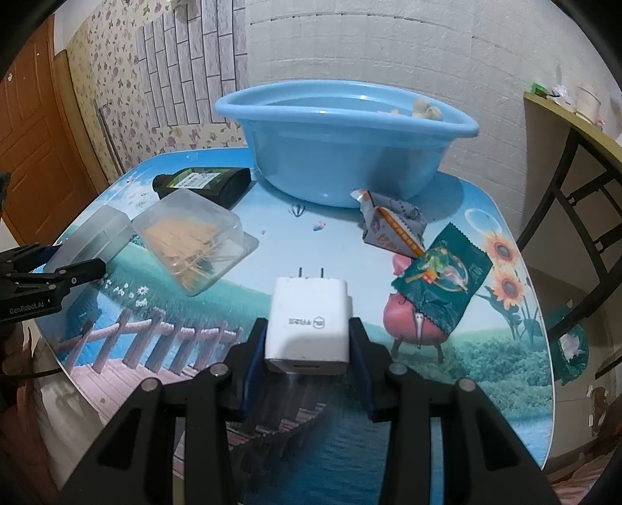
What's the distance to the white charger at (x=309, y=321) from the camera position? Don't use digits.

Eleven centimetres.

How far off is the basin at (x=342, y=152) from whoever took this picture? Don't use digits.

Fourteen centimetres.

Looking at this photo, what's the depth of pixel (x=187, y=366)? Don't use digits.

Eleven centimetres.

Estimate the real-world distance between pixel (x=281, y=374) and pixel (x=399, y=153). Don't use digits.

Fifteen centimetres.

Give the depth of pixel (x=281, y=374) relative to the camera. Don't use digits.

Eleven centimetres.

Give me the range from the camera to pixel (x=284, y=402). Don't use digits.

Ten centimetres.

